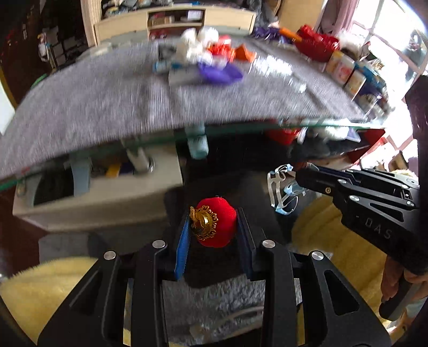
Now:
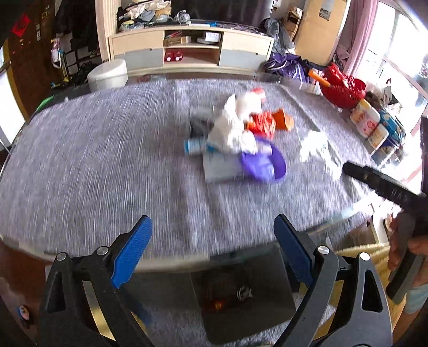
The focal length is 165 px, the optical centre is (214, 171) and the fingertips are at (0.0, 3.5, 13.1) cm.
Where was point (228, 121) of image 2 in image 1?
[187, 41]
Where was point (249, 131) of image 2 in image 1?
[207, 52]
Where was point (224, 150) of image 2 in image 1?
[184, 63]
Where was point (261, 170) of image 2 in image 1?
[218, 75]
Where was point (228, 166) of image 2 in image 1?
[188, 75]
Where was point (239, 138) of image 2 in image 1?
[196, 54]
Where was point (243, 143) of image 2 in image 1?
[199, 56]
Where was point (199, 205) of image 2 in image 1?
[161, 98]
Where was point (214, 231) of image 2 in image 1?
[171, 112]
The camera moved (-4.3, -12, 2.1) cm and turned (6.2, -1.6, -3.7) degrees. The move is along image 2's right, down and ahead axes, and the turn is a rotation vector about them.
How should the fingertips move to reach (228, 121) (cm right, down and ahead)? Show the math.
Same point in image 1: (187, 41)
Lens distortion: too large to triangulate
Depth ≈ 19.2 cm
Right of the camera ≈ 1.7 cm
Down from the camera ≈ -6.0 cm
From the fingertips = (right, down, depth) − fingertips = (1.7, -6.0, 19.2) − (0.0, 3.5, 13.1) = (1.7, -9.5, 6.1) cm
Would closing now pinch that exact spot? no
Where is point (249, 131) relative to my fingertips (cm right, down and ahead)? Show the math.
Same point in image 1: (207, 52)
Lens distortion: too large to triangulate
Depth ≈ 23.7 cm
Right of the camera ≈ 5.2 cm
Down from the camera ≈ -6.0 cm
From the fingertips = (right, down, depth) − fingertips = (5.2, -6.0, 23.7) − (0.0, 3.5, 13.1) = (5.2, -9.5, 10.6) cm
Would closing now pinch that exact spot? no
